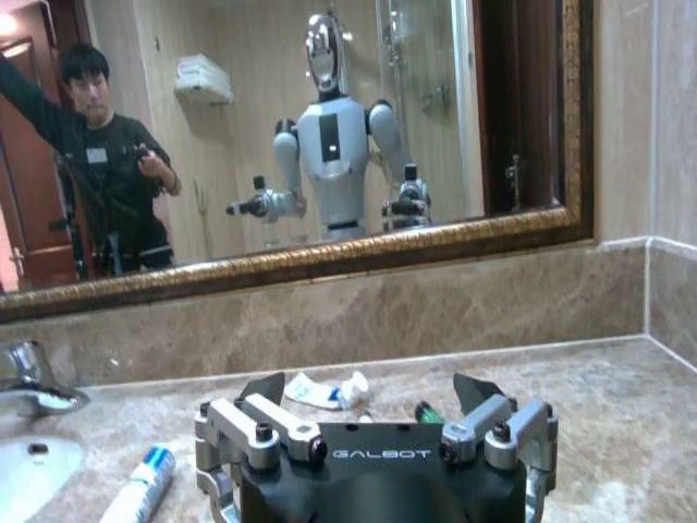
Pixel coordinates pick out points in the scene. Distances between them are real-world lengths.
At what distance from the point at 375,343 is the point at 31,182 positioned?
100.53 inches

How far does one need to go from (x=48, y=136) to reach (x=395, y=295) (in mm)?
1861

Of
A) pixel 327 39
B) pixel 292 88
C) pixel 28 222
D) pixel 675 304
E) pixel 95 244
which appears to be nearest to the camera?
pixel 675 304

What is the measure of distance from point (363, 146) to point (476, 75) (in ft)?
1.918

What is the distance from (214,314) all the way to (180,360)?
0.110m

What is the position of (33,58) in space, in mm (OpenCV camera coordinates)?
(-1885, -929, 2090)

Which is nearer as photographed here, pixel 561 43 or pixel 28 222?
pixel 561 43

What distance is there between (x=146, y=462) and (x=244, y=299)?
288 millimetres

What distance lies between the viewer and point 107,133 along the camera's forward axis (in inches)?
64.24

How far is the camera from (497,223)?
0.582 metres

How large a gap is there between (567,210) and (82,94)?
6.258 ft

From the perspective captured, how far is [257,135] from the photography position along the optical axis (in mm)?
2880

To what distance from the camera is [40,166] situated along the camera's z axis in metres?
2.137

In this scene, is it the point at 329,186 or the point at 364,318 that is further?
the point at 329,186

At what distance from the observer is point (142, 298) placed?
727 mm

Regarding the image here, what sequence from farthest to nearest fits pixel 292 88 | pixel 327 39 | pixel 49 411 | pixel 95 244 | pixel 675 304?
pixel 292 88
pixel 95 244
pixel 327 39
pixel 49 411
pixel 675 304

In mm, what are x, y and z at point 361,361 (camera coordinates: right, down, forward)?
(17, 130, 659)

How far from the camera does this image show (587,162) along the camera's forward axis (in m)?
0.536

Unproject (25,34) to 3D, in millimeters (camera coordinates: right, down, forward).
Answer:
(-1917, -1028, 2081)

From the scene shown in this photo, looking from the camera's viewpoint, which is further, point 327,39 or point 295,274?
point 327,39

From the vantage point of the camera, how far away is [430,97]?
8.970 feet

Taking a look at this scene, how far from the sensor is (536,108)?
125.1cm

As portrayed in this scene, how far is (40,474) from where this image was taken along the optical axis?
56.2 cm
